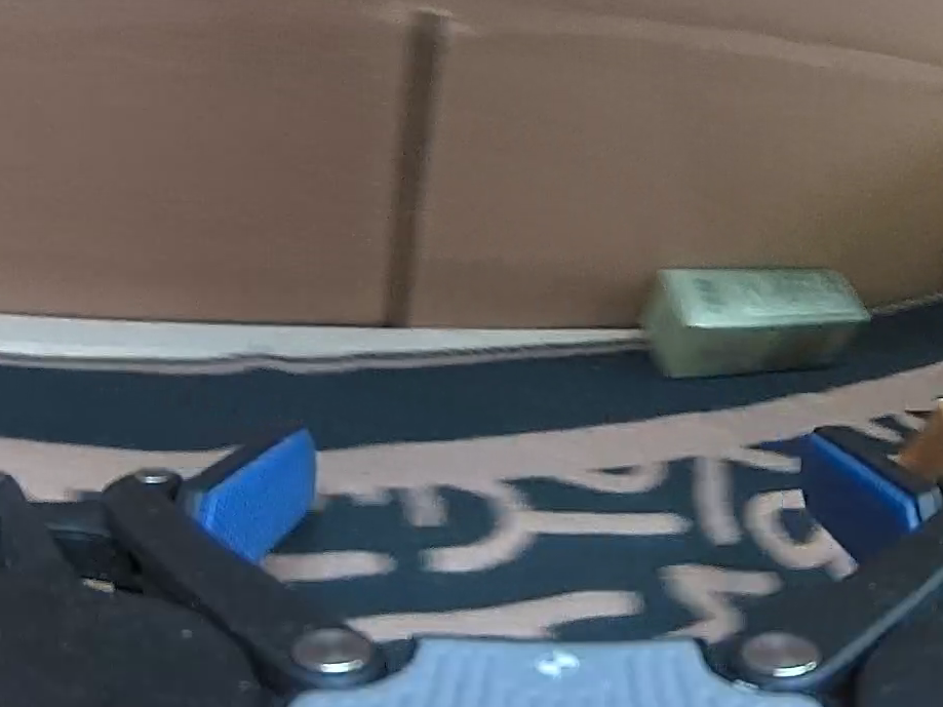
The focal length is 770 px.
With the gripper at the image centre, which of its sides is less likely to bump the olive-green box @ 759,320, left or right?

left

If you cut the picture in two and binned the half without the olive-green box @ 759,320, which half, right or left, did you bin?

left

